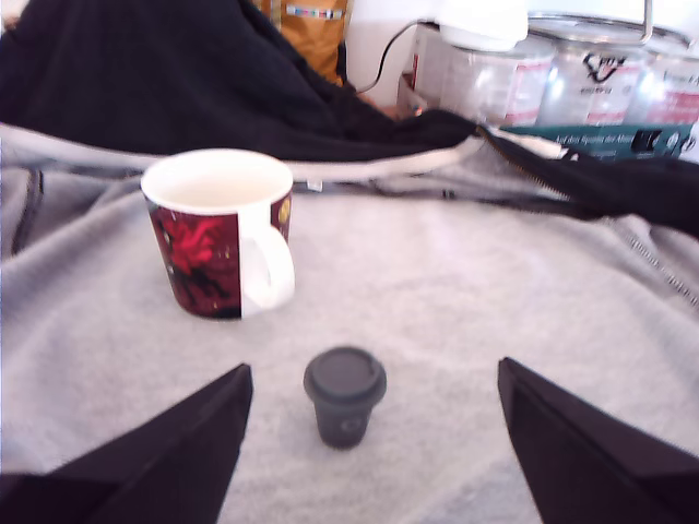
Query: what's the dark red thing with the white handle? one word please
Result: mug
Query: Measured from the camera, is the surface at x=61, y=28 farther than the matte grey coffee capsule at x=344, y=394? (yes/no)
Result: Yes
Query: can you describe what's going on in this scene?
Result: a dark red and white mug and a small dark grey object sit on a light grey cloth, with two dark gripper fingers reaching in from the bottom. behind them there's a bunched-up black fabric, something orange, and some shiny containers.
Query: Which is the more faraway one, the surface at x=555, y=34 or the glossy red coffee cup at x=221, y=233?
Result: The surface at x=555, y=34 is deeper.
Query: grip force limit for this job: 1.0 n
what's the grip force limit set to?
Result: the grip force limit is 1.0 n.
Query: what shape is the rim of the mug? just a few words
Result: round, like a circle
